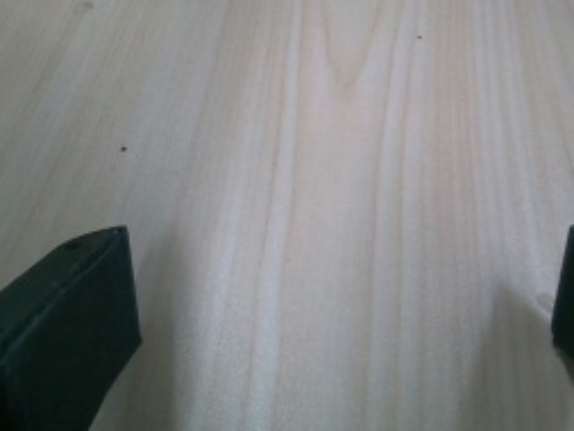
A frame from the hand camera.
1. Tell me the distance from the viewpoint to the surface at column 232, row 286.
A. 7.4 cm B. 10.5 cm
B
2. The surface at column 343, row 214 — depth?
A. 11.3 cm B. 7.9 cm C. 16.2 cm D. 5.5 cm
A
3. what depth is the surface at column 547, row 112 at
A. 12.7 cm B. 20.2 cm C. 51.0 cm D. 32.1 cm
A
